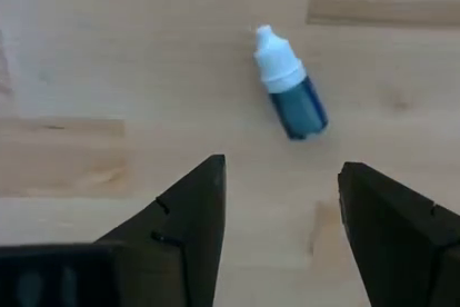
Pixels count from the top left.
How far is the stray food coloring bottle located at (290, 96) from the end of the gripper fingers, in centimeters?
~4.3 centimeters

